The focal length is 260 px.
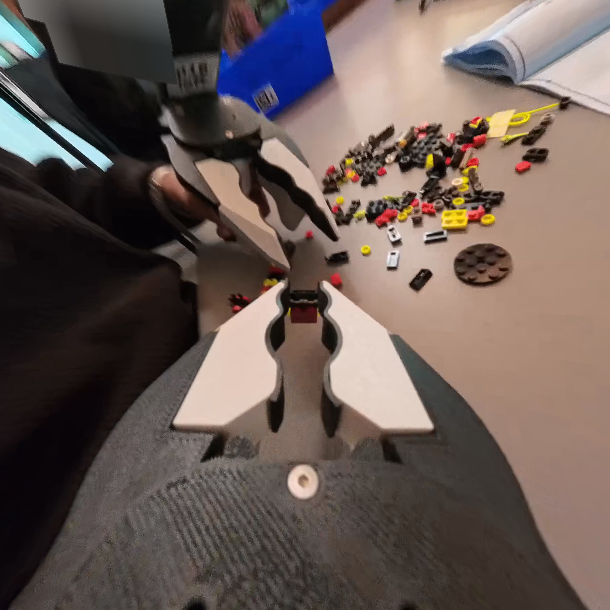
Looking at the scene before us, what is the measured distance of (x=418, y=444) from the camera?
6.0 centimetres

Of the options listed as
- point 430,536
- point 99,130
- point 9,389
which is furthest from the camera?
point 99,130

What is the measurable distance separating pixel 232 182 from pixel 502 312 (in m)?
0.198

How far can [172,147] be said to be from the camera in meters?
0.187

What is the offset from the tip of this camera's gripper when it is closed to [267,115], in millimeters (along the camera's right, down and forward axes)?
(-74, -359, 351)

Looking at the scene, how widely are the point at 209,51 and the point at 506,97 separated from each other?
262 mm

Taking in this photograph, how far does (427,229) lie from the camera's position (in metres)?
0.208

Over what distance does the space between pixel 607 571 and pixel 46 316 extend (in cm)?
34.6

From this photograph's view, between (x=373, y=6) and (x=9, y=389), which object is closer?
(x=9, y=389)

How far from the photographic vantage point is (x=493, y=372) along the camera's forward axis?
0.141 m

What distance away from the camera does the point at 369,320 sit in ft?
0.332

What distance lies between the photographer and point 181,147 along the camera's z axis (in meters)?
0.189

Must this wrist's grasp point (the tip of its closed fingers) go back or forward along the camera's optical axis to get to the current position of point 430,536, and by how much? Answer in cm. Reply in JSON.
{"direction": "back", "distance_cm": 10.9}

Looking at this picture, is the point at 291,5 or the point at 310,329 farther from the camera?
the point at 291,5

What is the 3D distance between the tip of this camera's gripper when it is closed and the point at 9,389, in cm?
20.6

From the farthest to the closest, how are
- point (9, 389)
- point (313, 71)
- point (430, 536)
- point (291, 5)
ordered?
point (291, 5) > point (313, 71) > point (9, 389) > point (430, 536)

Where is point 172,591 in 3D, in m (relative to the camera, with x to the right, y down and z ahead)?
(-0.019, 0.042, 0.038)

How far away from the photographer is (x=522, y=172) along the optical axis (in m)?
0.193

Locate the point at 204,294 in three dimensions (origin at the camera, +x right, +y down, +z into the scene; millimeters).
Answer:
(-123, -13, 315)

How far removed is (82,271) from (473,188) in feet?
1.139

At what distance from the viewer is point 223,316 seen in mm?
276

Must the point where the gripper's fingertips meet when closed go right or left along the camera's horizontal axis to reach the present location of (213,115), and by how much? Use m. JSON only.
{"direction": "left", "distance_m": 0.073}

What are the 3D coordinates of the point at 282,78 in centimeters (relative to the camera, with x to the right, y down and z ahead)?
(-4.0, -40.8, 46.1)

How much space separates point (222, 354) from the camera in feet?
0.277

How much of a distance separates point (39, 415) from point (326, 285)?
213 mm

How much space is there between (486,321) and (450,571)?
0.148 m

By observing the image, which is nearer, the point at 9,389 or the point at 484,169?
the point at 9,389
